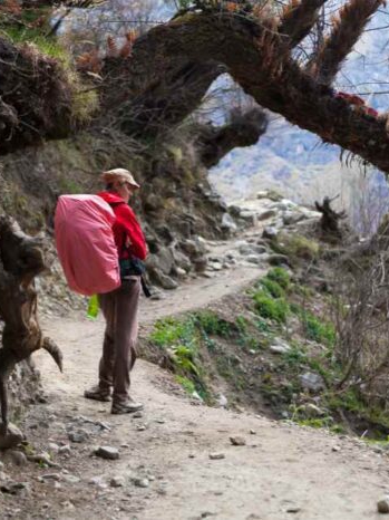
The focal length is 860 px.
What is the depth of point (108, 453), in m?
5.926
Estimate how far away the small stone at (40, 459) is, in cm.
559.0
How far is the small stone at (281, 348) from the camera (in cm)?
1327.3
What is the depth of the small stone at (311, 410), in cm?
1110.2
